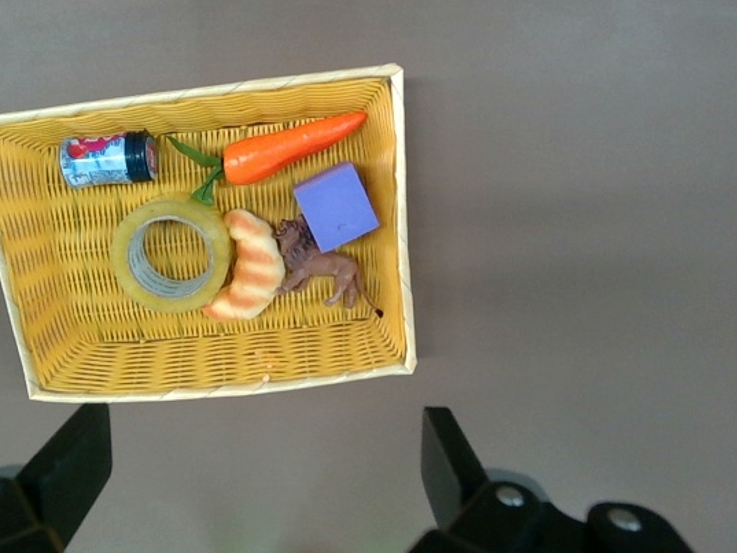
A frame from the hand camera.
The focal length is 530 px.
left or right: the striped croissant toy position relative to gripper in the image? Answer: Left.
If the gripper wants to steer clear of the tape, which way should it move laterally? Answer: Right.
